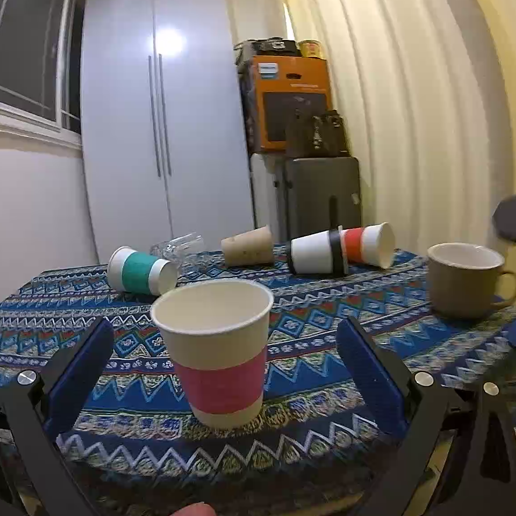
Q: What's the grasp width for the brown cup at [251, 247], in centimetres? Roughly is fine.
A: 6 centimetres
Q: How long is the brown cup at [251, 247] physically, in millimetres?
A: 90 millimetres
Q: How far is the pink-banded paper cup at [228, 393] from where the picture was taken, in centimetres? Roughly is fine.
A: 15 centimetres
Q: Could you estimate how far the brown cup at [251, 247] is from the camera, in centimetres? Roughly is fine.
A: 48 centimetres
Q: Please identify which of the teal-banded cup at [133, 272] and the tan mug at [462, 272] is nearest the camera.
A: the tan mug
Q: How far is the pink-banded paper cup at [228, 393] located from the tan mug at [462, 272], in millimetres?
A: 248 millimetres
